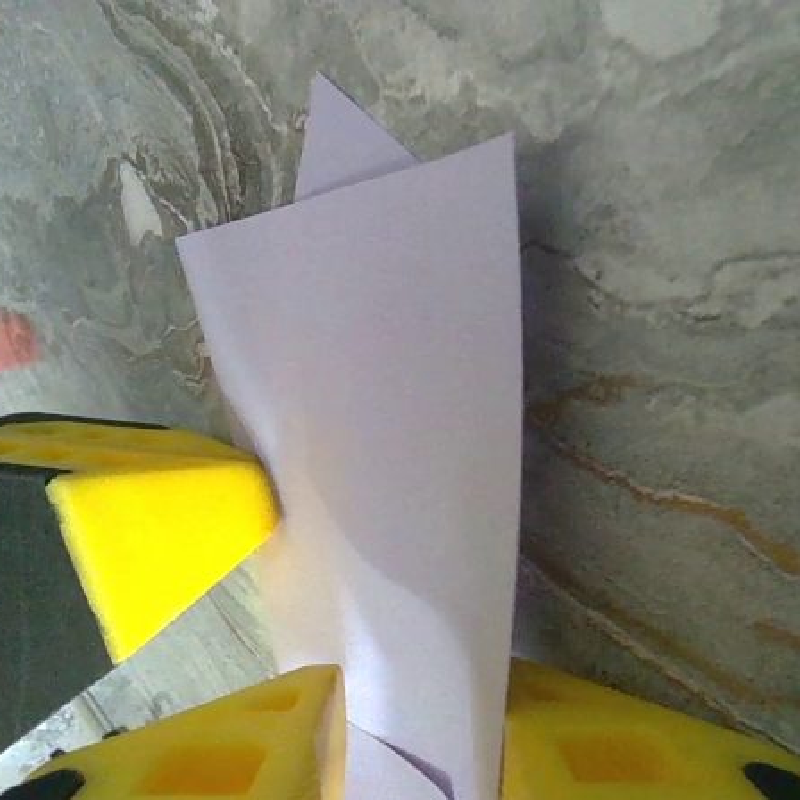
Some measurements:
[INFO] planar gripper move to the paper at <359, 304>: 0.01 metres left; 0.05 metres up
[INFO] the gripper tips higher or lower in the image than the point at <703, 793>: higher
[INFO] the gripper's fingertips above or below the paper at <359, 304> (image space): below
